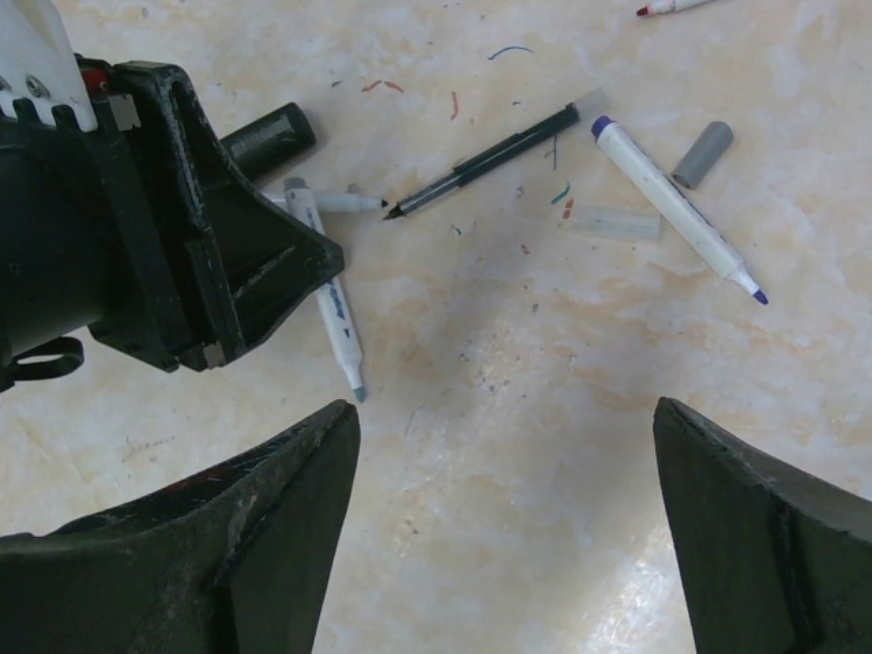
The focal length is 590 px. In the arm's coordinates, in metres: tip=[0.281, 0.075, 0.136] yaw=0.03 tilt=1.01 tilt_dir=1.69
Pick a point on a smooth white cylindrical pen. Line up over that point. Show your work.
Smooth white cylindrical pen: pixel (701, 235)
Going straight down, the gripper lands at: (548, 413)
Offset right in the picture ≈ 0.068 m
Offset up in the picture ≈ 0.078 m
Picture right, in the arm's axes = (cos(yaw), sin(yaw)) = (cos(0.03), sin(0.03)) = (1.000, 0.030)
Picture up, in the arm's axes = (-sin(yaw), cos(yaw)) = (-0.030, 1.000)
Move = offset right × picture right + offset up × picture up = 0.068 × (1.000, 0.030) + 0.078 × (-0.030, 1.000) = (0.066, 0.080) m
Goal = tip + move = (0.281, 0.075) + (0.066, 0.080) = (0.347, 0.155) m
Distance to move = √(0.066² + 0.080²) = 0.104 m
Lined up already (within 0.02 m)? 0.104 ≥ 0.02, so no
